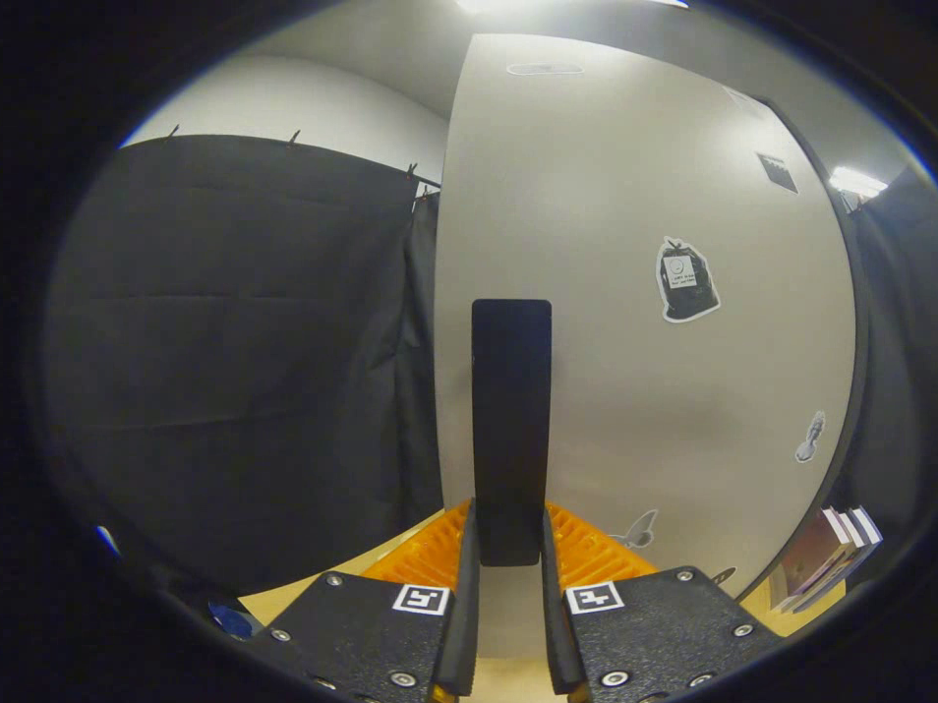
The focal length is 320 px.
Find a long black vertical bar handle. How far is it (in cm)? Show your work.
Position in the image: (508, 321)
Endpoints: (473, 432), (548, 432)
Apparent size = 548 - 473 = 75 px
Actual size ~ 2.8 cm
Depth = focal length * actual size / apparent size = 320 * 2.8 / 75 = 11.9 cm
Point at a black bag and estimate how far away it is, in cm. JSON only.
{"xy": [687, 288], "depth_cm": 14.7}
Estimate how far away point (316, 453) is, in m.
0.68
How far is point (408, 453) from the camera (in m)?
0.86
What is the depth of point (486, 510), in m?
0.12
